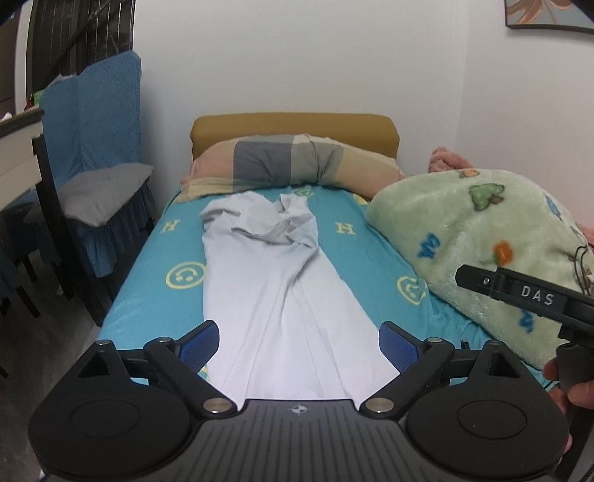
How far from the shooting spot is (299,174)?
2.468 feet

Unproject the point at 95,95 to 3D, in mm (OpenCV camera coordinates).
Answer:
(-833, -662, 734)

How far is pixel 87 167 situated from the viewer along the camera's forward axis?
2.871ft

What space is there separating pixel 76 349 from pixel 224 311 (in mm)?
791

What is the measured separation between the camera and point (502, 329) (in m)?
0.342

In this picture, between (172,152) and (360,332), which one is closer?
(360,332)

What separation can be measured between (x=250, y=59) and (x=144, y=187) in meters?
0.671

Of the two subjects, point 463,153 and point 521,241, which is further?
point 463,153

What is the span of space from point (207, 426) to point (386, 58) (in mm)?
1295

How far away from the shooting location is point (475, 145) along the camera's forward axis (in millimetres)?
980

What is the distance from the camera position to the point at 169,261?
484mm

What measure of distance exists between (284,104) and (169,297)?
94.1 centimetres

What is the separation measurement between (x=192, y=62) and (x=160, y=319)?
3.501 ft

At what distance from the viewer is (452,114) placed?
40.91 inches

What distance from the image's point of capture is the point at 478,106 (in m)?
0.896

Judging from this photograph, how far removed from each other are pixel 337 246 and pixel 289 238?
10.0cm

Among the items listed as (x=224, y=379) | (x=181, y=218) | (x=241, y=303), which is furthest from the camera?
(x=181, y=218)

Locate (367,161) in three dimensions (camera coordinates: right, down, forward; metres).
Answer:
(0.200, -0.289, 0.772)

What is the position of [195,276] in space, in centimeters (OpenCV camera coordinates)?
(-18.0, 3.1, 44.9)

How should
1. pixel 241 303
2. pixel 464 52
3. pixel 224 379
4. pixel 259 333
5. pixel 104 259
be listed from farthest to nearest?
1. pixel 464 52
2. pixel 104 259
3. pixel 241 303
4. pixel 259 333
5. pixel 224 379

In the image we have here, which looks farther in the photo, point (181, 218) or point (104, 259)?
point (104, 259)

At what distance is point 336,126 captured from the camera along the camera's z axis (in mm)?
991

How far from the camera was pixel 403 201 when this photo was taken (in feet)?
1.688
